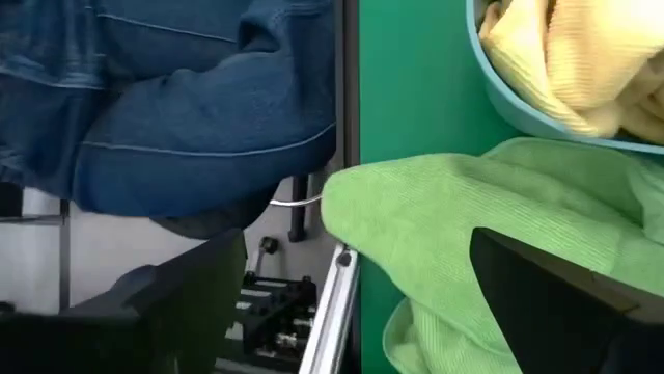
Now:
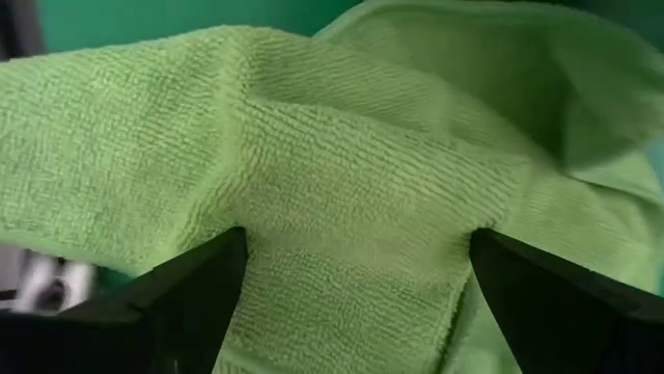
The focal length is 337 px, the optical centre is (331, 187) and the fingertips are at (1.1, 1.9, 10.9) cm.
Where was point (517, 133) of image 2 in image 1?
[611, 212]
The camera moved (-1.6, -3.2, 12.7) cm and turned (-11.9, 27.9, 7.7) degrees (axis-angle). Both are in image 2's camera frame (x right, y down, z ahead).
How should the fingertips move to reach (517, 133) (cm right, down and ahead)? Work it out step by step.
Match in image 1: (611, 212)
Lens distortion: small
Without the rotation = (611, 212) rotated by (11.9, -27.9, -7.7) degrees = (400, 122)
Parallax in x = 400 - 517 = -117 px
Pixels from centre = 400 - 331 = 69 px
Depth = (focal length * move right - pixels from centre * move ahead) / parallax = (337 * (-1.6) - 69 * 12.7) / (-117) = (-539.2 - 876.3) / (-117) = -1415.5 / (-117) = 12.1 cm
Right of the camera = (x - centre x) * depth / focal length = (517 - 331) * 12.1 / 337 = 6.7 cm
Down from the camera = (y - centre y) * depth / focal length = (133 - 187) * 12.1 / 337 = -1.9 cm
From the fingertips = (right, down, depth) - fingertips = (6.7, -1.9, 12.1) - (1.1, 1.9, 10.9) = (5.6, -3.8, 1.2) cm
Between the fingers? no
